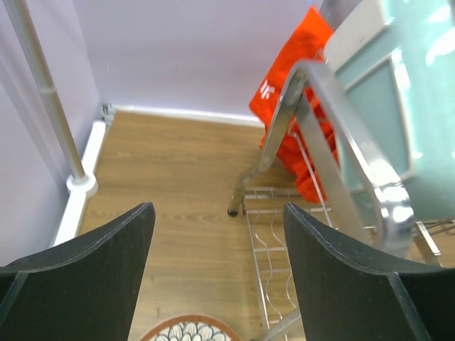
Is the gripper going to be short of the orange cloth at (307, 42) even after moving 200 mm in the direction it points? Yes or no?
Yes
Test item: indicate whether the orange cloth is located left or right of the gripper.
My answer: right.
